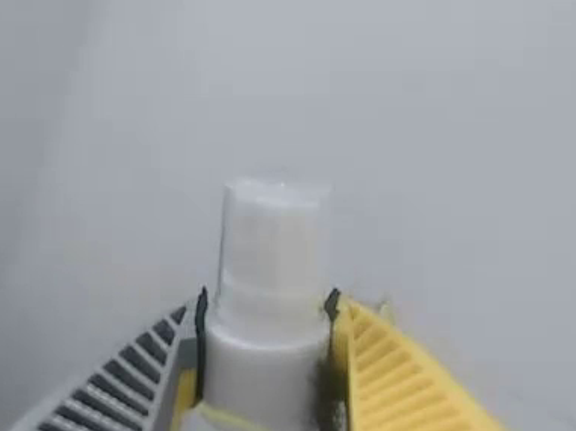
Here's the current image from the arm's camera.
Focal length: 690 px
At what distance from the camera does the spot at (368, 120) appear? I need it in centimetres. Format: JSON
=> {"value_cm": 63.1}
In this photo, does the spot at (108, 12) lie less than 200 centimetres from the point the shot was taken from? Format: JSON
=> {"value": true}
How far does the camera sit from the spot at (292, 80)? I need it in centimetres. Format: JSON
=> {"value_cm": 68.2}
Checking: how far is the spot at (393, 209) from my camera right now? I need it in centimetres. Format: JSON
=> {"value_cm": 61.3}
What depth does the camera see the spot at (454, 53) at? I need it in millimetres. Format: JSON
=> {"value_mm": 585}
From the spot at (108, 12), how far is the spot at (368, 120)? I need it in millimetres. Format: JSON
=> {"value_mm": 390}
